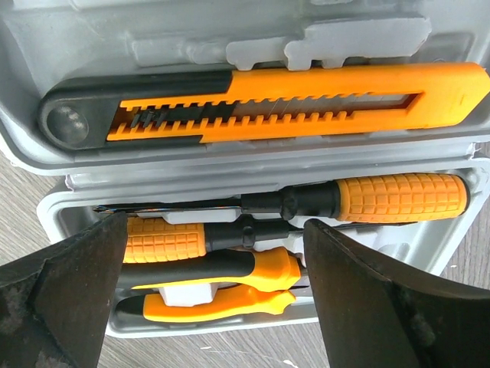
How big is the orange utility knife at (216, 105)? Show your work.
Real span: about 15.7 cm
Edges: (38, 115), (487, 92)
Span in the image = sqrt((487 - 38)^2 + (115 - 92)^2) = 450 px
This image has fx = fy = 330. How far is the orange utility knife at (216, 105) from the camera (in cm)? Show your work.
Depth = focal length * real span / span in the image = 330 * 15.7 / 450 = 11.5 cm
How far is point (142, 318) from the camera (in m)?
0.20
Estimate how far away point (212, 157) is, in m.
0.13
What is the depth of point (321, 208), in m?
0.14
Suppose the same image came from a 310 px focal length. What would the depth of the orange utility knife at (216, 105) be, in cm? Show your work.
Depth = focal length * real span / span in the image = 310 * 15.7 / 450 = 10.8 cm
